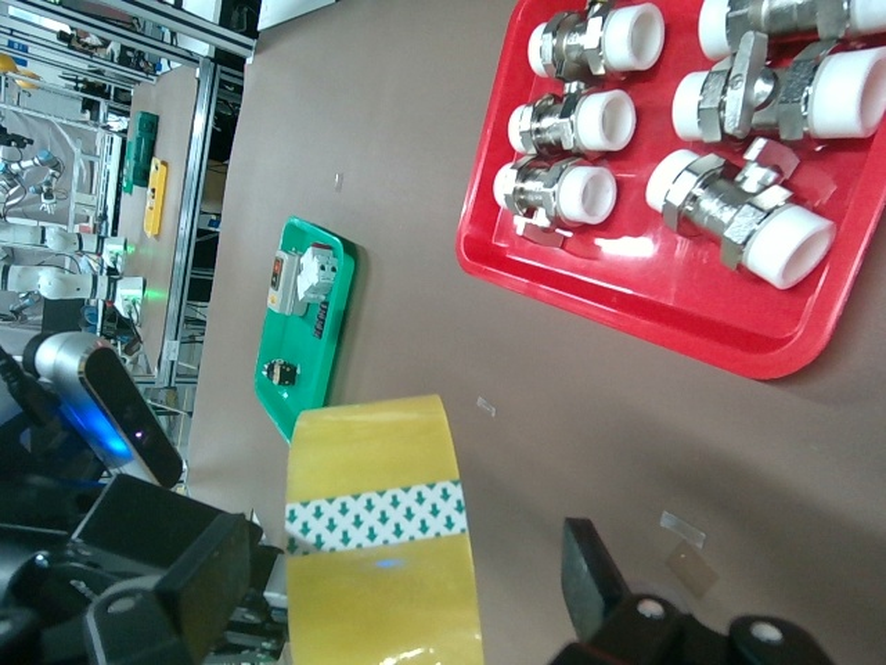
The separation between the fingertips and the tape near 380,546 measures 1.0 centimetres.
